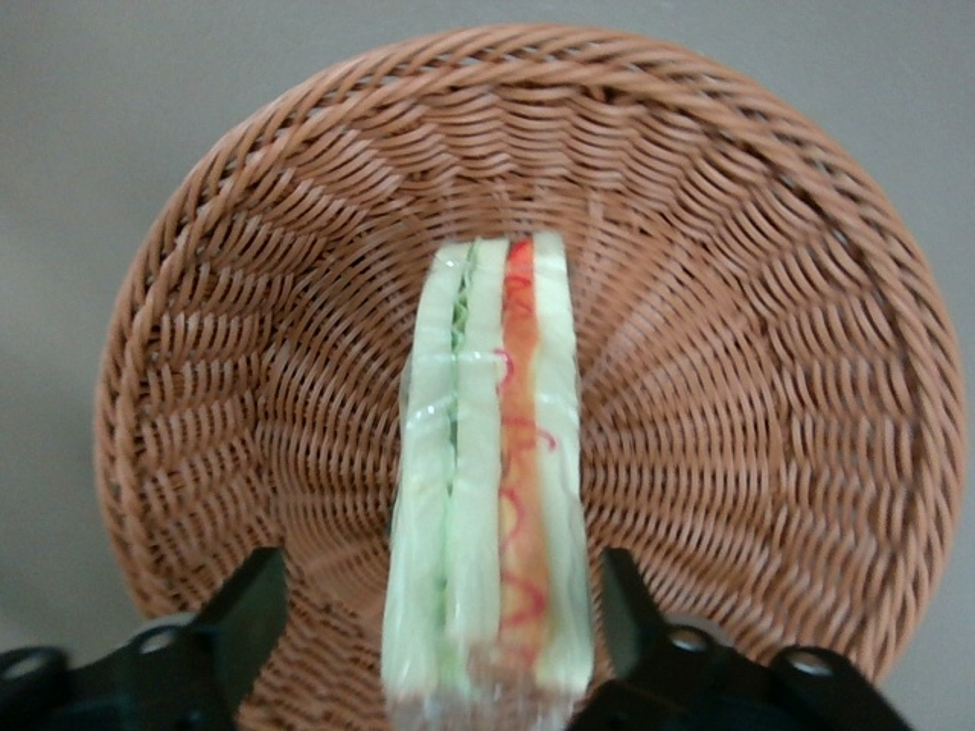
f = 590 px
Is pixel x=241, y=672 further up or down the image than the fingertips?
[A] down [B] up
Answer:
[A] down
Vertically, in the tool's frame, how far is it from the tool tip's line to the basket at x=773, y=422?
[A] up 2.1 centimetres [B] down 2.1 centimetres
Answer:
[A] up 2.1 centimetres
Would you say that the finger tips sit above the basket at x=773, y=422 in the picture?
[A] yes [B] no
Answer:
[B] no
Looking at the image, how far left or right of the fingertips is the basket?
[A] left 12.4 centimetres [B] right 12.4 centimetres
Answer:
[B] right 12.4 centimetres
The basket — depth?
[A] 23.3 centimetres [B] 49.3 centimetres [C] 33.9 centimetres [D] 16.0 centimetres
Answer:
[A] 23.3 centimetres
